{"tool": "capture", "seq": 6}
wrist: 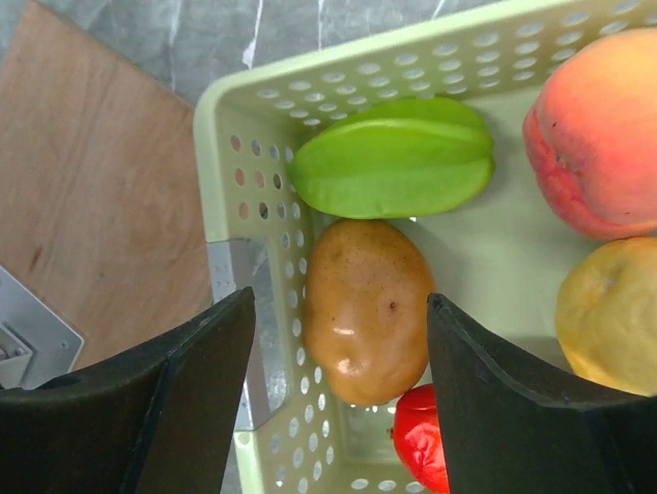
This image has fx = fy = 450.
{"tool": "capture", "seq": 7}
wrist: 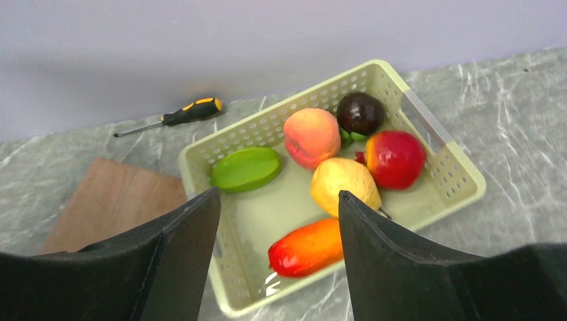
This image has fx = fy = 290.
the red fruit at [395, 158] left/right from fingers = 12.8 cm right
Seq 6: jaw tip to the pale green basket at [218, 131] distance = 9.0 cm
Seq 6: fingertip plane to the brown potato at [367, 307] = 2.2 cm
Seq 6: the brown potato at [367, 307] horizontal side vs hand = right
